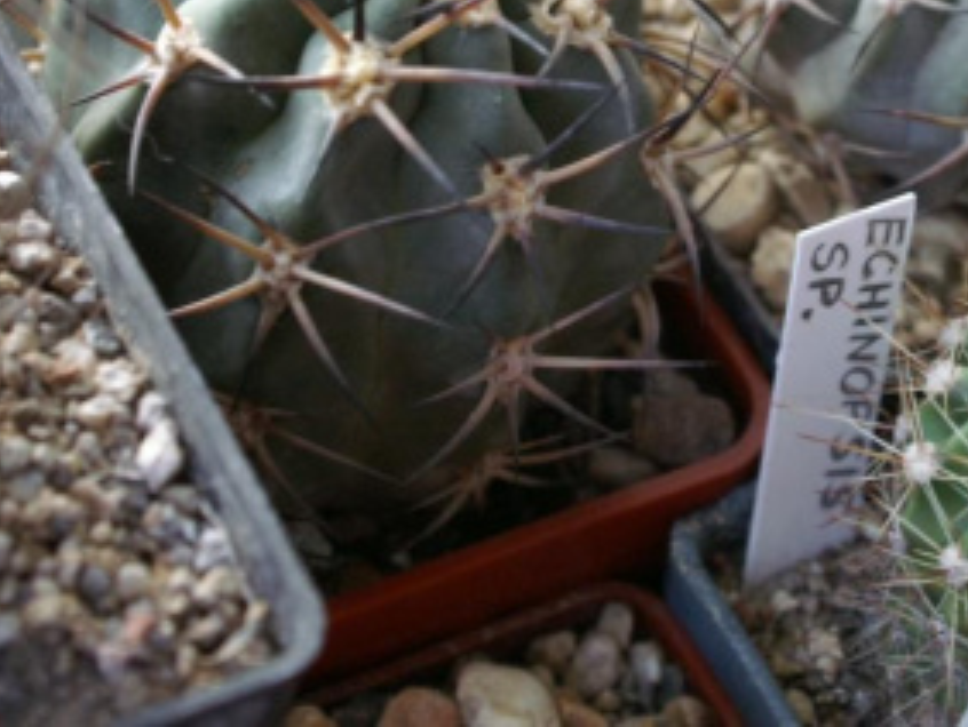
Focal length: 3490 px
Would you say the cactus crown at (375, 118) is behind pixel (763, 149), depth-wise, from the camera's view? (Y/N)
N
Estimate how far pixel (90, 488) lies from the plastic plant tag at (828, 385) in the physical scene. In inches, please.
Straight line: 3 in.
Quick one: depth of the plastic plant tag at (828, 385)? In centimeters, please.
The depth is 34 cm.
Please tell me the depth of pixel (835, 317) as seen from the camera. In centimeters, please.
33 cm.
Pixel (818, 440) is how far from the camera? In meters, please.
Its depth is about 0.34 m.
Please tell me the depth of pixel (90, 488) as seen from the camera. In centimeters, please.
29 cm.
